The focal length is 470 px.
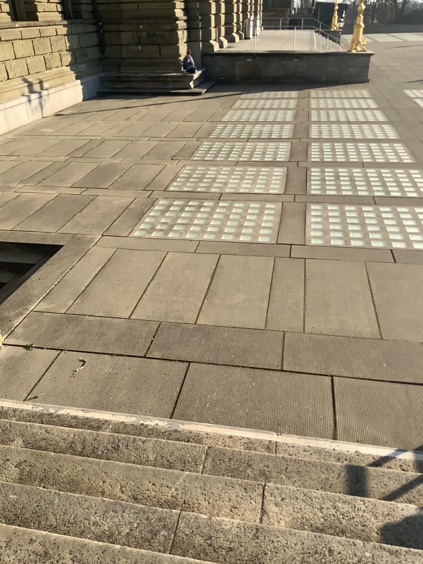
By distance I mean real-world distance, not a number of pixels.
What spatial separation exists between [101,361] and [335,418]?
2158 millimetres

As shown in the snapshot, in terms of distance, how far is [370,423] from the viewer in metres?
3.63

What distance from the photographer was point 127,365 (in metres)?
4.32

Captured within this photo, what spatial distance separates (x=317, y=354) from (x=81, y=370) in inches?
86.8

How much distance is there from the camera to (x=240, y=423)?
12.0 feet

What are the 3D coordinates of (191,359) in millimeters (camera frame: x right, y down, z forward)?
(-178, 785, 4395)

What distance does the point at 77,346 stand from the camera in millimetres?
4613

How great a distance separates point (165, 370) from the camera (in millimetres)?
4258

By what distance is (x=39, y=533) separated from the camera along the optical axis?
222 cm

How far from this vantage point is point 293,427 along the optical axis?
3.61 metres

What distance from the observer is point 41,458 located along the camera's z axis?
292cm

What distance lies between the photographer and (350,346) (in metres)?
4.54

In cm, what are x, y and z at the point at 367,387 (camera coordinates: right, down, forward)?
(135, 96, 398)

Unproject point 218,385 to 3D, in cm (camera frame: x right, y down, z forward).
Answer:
(7, 96, 406)
